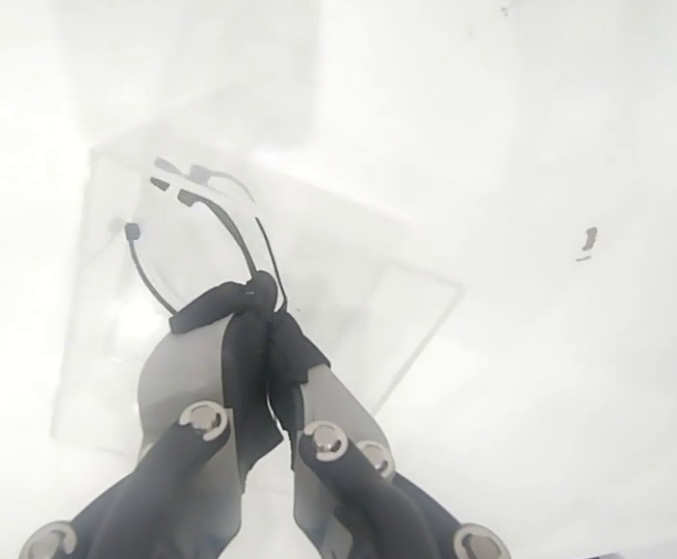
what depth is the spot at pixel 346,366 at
0.172 meters.
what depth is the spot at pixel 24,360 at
0.150 meters.
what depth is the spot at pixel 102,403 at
0.164 meters.
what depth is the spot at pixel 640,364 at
0.191 meters.
